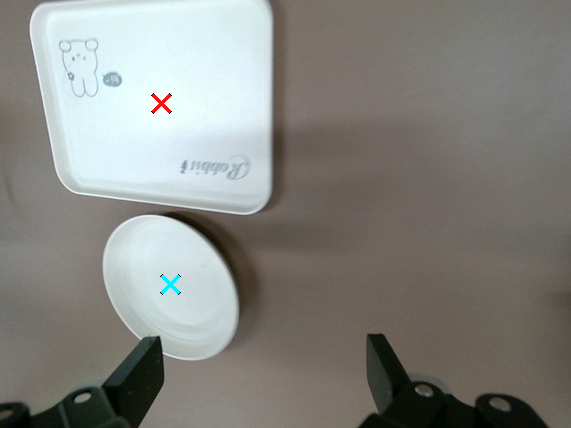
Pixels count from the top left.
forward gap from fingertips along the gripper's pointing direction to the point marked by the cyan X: 11.4 inches
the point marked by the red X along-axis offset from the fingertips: 9.5 inches
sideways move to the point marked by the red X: 5.1 inches left
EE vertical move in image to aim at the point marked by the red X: up
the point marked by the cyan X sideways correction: 5.6 inches left
